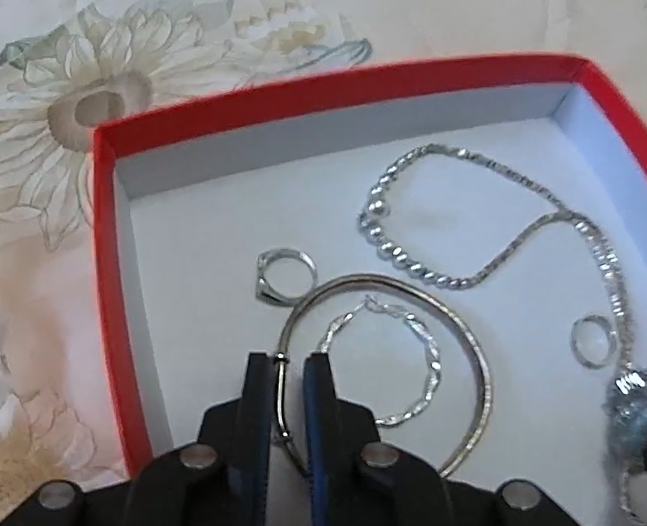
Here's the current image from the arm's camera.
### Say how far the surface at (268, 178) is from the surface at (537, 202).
About 108 mm

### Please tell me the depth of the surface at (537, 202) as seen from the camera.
About 172 mm

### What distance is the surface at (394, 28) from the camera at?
About 214 mm

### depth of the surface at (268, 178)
About 162 mm

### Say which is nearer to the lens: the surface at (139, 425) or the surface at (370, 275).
The surface at (139, 425)

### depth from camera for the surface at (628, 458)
About 126 mm

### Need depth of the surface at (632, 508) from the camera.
About 119 mm

